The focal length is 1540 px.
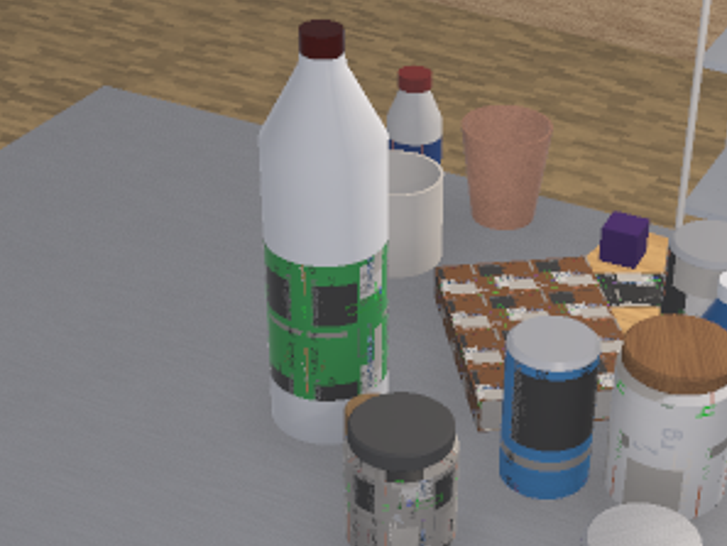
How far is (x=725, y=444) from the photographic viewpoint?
1049 millimetres

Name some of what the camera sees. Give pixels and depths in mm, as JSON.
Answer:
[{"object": "cup", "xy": [505, 167], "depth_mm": 1378}]

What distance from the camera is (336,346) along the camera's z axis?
43.65 inches

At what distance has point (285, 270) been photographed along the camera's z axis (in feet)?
3.563

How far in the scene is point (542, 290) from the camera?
1.280 metres

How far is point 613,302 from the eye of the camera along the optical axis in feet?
4.318

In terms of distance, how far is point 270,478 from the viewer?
1122mm
